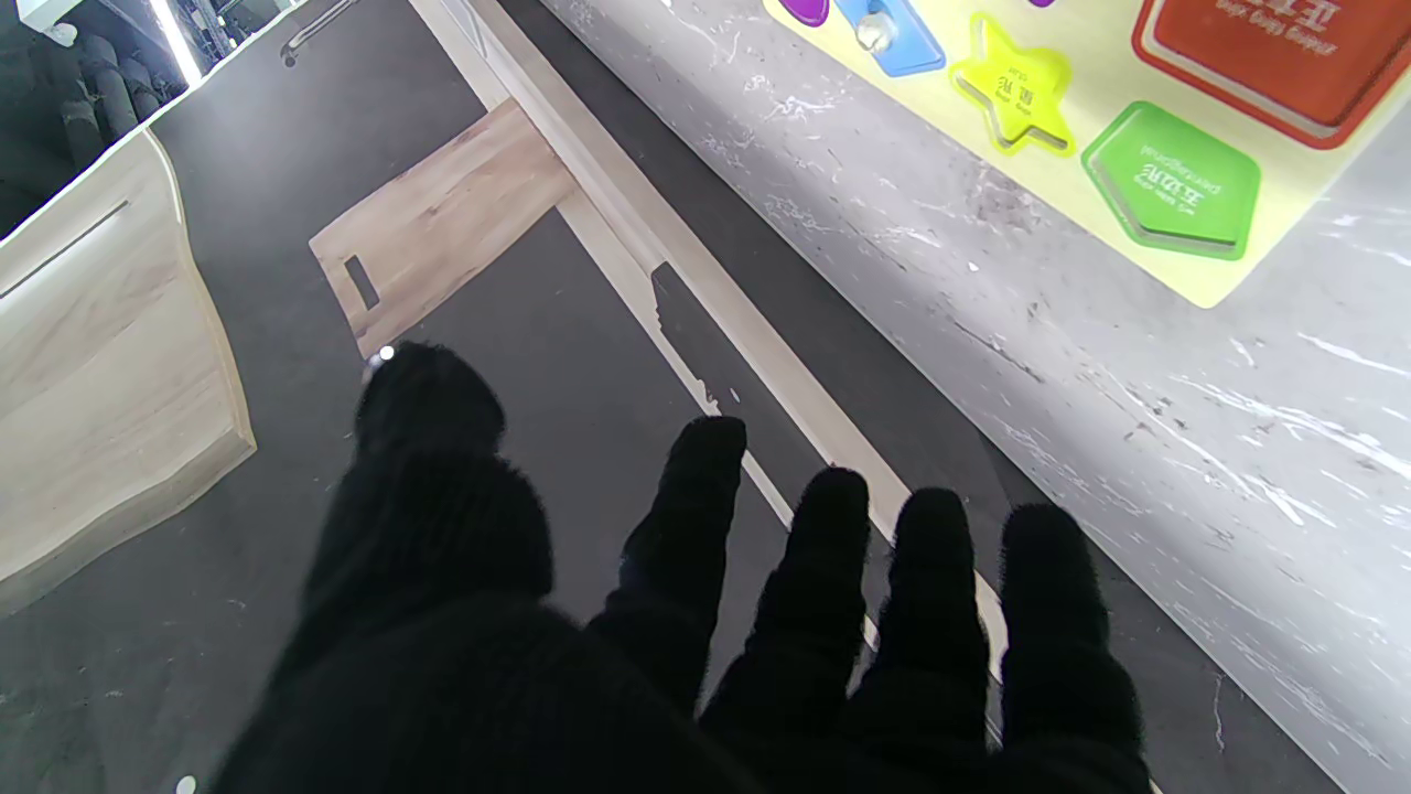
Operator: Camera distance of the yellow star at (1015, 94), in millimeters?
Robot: Around 186 mm
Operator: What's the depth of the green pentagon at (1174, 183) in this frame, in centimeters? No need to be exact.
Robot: Around 16 cm
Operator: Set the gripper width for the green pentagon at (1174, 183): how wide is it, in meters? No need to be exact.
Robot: Around 0.05 m
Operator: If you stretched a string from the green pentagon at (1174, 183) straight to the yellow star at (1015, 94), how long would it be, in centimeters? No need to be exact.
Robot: Around 5 cm
